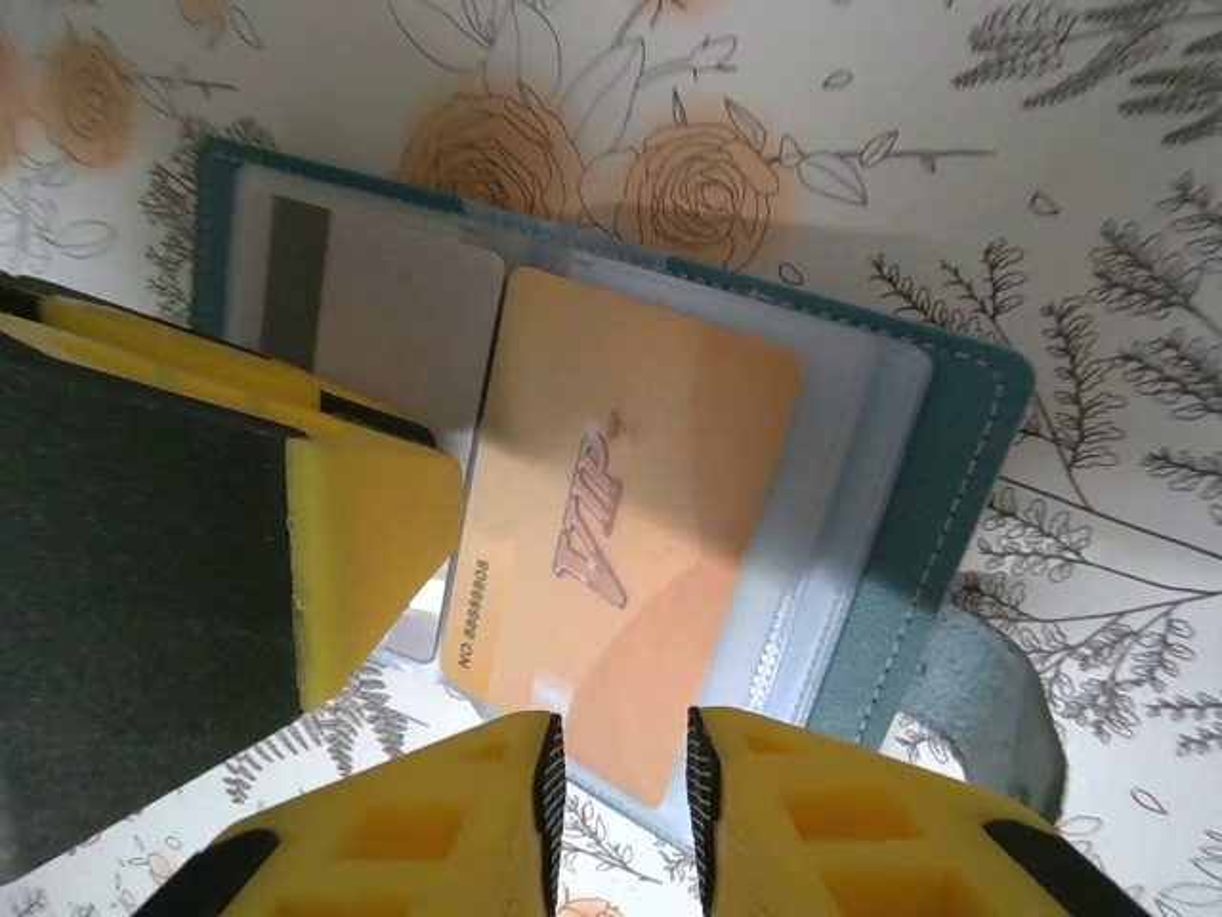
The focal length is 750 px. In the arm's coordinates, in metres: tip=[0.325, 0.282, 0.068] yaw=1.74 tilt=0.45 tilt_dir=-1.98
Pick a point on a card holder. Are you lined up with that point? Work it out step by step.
Card holder: pixel (930, 400)
Going straight down, the gripper lands at: (697, 636)
Gap right in the image ≈ 0.033 m
Gap up in the image ≈ 0.040 m
Image right, in the arm's axes = (cos(yaw), sin(yaw)) = (cos(1.74), sin(1.74)) = (-0.168, 0.986)
Image up, in the arm's axes = (-sin(yaw), cos(yaw)) = (-0.986, -0.168)
Move = gap right × image right + gap up × image up = 0.033 × (-0.168, 0.986) + 0.040 × (-0.986, -0.168) = (-0.045, 0.026) m
Goal = tip + move = (0.325, 0.282) + (-0.045, 0.026) = (0.280, 0.308) m
Length of the move = √((-0.045)² + 0.026²) = 0.052 m
Lined up (within 0.02 m)? 0.052 ≥ 0.02, so no
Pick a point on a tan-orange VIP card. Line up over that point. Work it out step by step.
Tan-orange VIP card: pixel (634, 425)
Going straight down, the gripper lands at: (697, 636)
Gap right in the image ≈ -0.011 m
Gap up in the image ≈ 0.035 m
Image right, in the arm's axes = (cos(yaw), sin(yaw)) = (cos(1.74), sin(1.74)) = (-0.168, 0.986)
Image up, in the arm's axes = (-sin(yaw), cos(yaw)) = (-0.986, -0.168)
Move = gap right × image right + gap up × image up = -0.011 × (-0.168, 0.986) + 0.035 × (-0.986, -0.168) = (-0.033, -0.017) m
Goal = tip + move = (0.325, 0.282) + (-0.033, -0.017) = (0.292, 0.265) m
Length of the move = √((-0.033)² + (-0.017)²) = 0.037 m
Lined up to begin with (within 0.02 m)? 0.037 ≥ 0.02, so no
